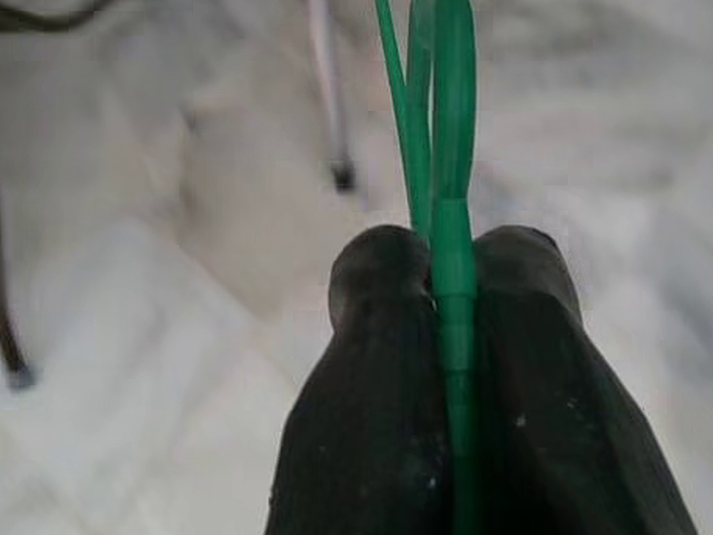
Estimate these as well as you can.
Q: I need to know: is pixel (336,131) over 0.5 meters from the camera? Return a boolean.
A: true
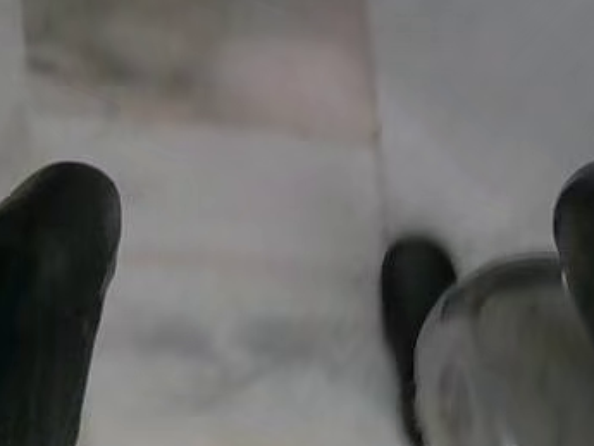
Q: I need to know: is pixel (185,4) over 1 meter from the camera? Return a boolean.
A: false
